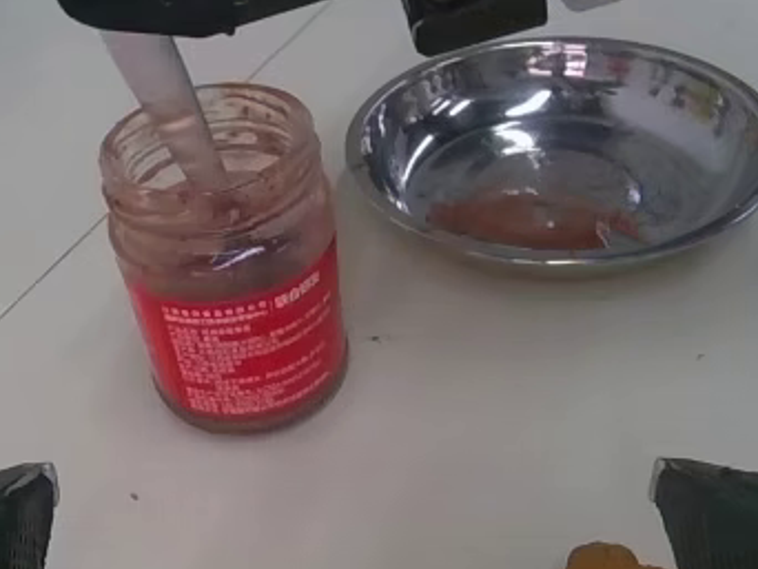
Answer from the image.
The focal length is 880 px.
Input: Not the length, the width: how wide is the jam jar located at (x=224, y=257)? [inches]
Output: I'd say 2.1 in.
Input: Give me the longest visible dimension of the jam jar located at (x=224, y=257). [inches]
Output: I'd guess 3.6 in.
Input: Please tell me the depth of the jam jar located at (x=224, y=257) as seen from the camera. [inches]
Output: 8.1 in.
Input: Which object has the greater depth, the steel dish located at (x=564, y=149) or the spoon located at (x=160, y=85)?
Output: the steel dish
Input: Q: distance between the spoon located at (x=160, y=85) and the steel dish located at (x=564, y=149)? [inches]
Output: Close to 7.3 in.
